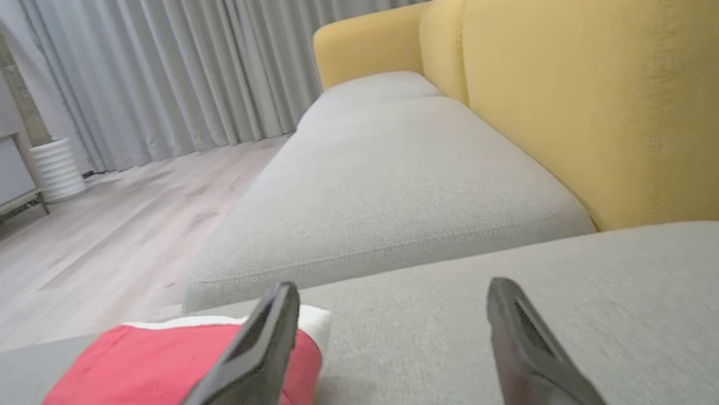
Input: Estimate depth: the point at <298, 115>.
Output: 3.66m
Input: Checking: how far is the point at <98, 65> from my camera right now?
Output: 3.60m
Input: what is distance of the point at <119, 137> to the camera
Output: 3.76m
Input: At what distance from the camera does the point at <327, 191> appear?
Output: 0.73m
